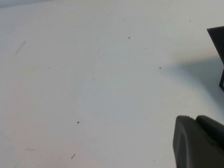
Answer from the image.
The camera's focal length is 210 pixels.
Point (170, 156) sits 22.9 centimetres from the camera.
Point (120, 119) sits 27.5 centimetres from the camera.
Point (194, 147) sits 7.0 centimetres from the camera.
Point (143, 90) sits 30.4 centimetres from the camera.
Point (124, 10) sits 48.9 centimetres from the camera.
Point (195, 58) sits 33.7 centimetres from the camera.
